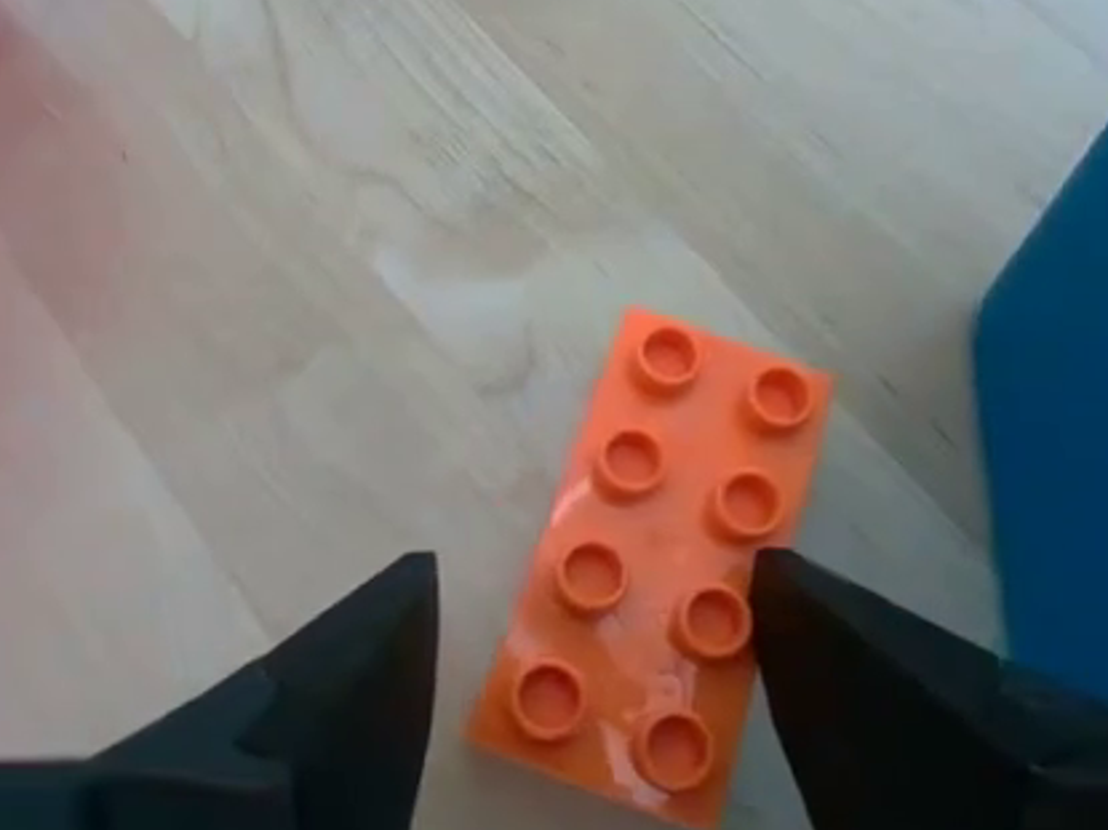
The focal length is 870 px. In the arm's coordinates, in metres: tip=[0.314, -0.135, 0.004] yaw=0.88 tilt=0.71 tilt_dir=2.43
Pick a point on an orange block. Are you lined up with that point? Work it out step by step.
Orange block: pixel (663, 572)
Where the gripper would land if lowered straight down: (595, 585)
Error right in the picture ~ 0.008 m
Error up in the picture ~ 0.000 m
Picture right, in the arm's axes = (cos(yaw), sin(yaw)) = (cos(0.88), sin(0.88)) = (0.637, 0.771)
Picture up, in the arm's axes = (-sin(yaw), cos(yaw)) = (-0.771, 0.637)
Move = error right * picture right + error up * picture up = 0.008 * (0.637, 0.771) + 0.000 * (-0.771, 0.637) = (0.005, 0.006) m
Target = tip + move = (0.314, -0.135) + (0.005, 0.006) = (0.319, -0.129) m
Distance to move = sqrt(0.005**2 + 0.006**2) = 0.008 m
Lined up (within 0.02 m)? 0.008 < 0.02, so yes
